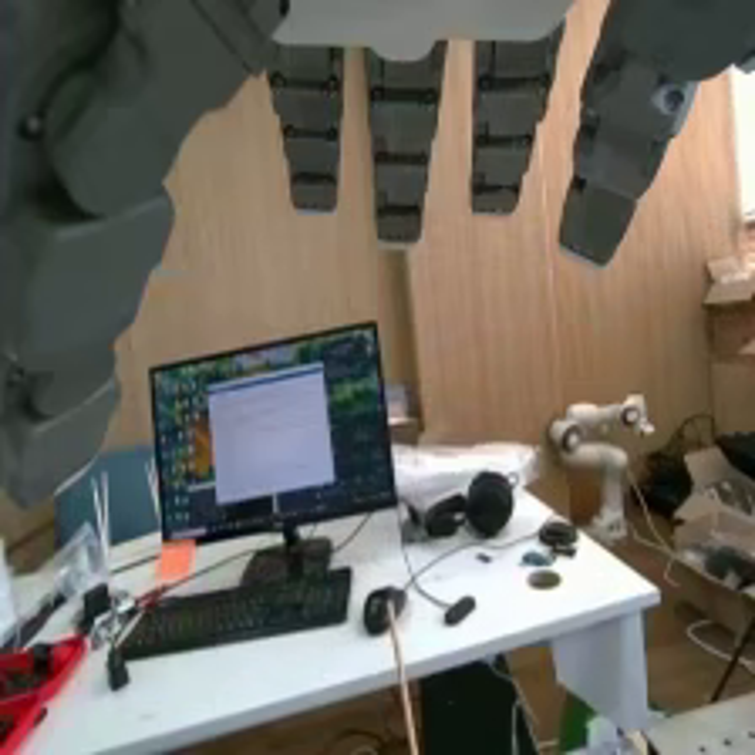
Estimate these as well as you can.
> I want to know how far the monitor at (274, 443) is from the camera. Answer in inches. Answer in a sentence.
The monitor at (274, 443) is at a depth of 41.7 in.
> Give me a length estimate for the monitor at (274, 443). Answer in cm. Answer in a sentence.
Based on the photo, the length of the monitor at (274, 443) is estimated at 53.7 cm.
